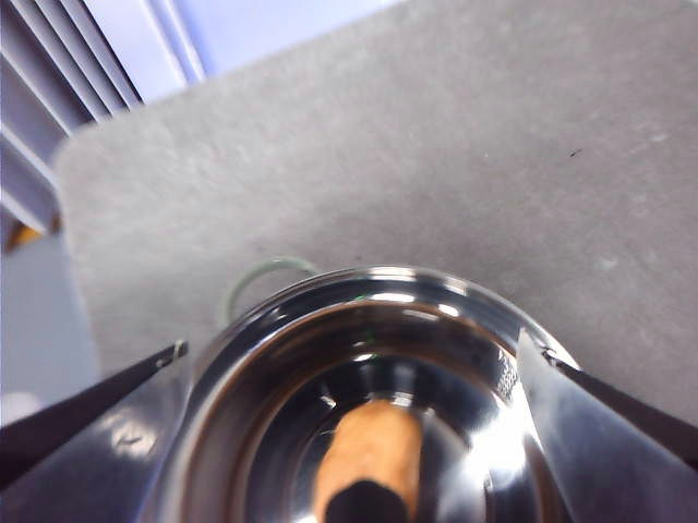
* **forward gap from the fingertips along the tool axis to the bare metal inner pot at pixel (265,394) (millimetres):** 140
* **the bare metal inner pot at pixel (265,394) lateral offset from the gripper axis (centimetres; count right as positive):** -5.7
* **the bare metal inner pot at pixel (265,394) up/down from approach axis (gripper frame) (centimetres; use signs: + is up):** -11.7
